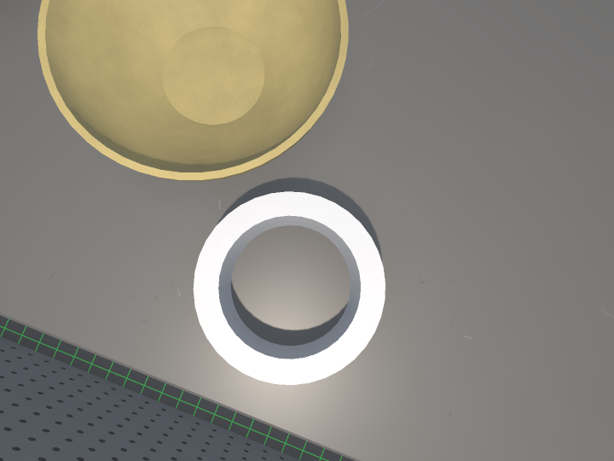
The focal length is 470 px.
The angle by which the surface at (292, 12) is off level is 46 degrees.
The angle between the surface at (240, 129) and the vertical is 53 degrees.
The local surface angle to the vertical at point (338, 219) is 90 degrees.
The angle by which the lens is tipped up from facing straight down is 6 degrees.
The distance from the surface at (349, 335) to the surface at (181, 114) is 176 mm.
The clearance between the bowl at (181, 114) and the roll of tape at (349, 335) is 14 mm.
